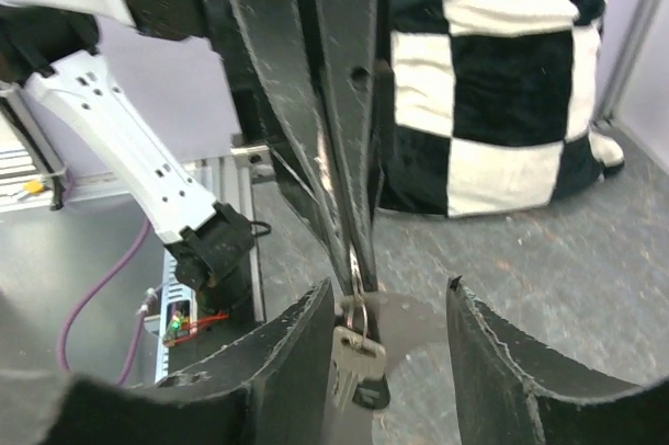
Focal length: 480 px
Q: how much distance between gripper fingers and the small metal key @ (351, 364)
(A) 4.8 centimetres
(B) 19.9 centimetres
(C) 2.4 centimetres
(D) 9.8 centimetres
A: (A) 4.8 centimetres
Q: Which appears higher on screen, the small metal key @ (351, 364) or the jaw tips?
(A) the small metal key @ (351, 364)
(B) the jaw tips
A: (B) the jaw tips
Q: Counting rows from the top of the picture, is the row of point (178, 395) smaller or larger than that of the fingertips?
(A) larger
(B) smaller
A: (A) larger
